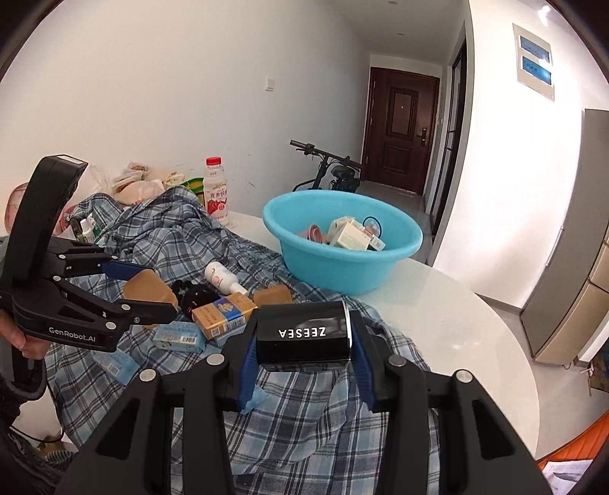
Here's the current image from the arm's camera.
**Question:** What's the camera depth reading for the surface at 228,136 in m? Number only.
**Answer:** 1.09

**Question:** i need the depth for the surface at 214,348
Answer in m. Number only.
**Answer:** 0.30

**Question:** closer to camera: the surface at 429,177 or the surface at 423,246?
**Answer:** surface at 423,246

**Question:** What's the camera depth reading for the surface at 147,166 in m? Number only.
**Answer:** 0.69

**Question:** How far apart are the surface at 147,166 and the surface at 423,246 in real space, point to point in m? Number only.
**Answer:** 2.33

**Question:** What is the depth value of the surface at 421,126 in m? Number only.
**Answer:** 3.11

